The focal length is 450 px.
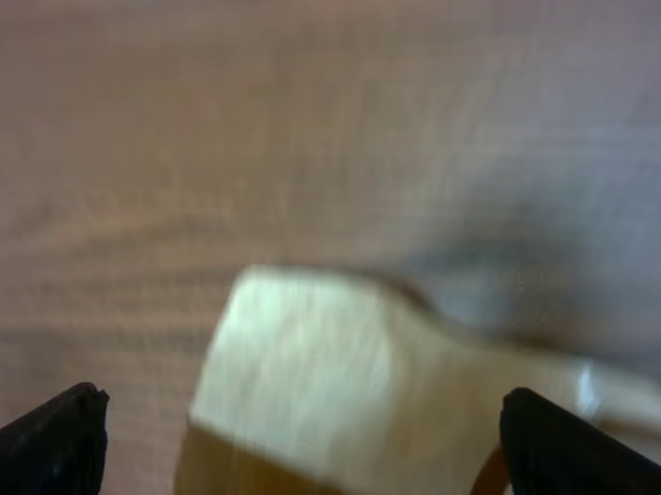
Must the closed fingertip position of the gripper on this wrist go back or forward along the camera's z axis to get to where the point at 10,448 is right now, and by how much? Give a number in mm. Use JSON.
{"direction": "back", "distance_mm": 30}

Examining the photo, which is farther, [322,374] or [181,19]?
[181,19]

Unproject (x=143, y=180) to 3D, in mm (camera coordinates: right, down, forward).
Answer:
(-73, -26, 173)

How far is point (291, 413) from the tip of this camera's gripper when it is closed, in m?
0.051

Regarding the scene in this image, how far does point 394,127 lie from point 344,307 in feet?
0.186

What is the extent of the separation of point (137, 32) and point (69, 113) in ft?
0.158

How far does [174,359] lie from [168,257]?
0.037m

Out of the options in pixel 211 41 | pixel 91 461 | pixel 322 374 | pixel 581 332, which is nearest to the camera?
pixel 91 461

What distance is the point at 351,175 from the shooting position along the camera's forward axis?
0.459 feet

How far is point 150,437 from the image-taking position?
162 millimetres

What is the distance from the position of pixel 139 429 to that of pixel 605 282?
16.0 cm

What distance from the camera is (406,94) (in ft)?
0.443

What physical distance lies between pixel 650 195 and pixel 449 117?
54mm

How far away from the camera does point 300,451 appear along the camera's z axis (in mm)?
139

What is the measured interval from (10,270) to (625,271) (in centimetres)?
23.8

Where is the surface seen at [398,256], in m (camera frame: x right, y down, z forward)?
(0.020, 0.003, 0.132)

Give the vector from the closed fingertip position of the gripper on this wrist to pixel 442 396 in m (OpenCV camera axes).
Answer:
(0.035, 0.007, 0.030)

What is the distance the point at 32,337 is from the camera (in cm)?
19.1

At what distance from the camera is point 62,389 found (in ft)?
0.595

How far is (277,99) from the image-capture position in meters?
0.152

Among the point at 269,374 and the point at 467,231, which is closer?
the point at 467,231

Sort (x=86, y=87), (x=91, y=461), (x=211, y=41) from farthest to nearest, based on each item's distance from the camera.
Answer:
(x=86, y=87) → (x=211, y=41) → (x=91, y=461)

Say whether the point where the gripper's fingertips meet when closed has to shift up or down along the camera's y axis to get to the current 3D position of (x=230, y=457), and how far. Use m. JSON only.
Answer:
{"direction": "down", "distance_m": 0.036}

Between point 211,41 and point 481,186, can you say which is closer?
point 481,186

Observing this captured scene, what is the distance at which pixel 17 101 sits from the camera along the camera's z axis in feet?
0.681

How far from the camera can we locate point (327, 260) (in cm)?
14.1

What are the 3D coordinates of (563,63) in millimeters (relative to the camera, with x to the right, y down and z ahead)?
(62, -49, 119)
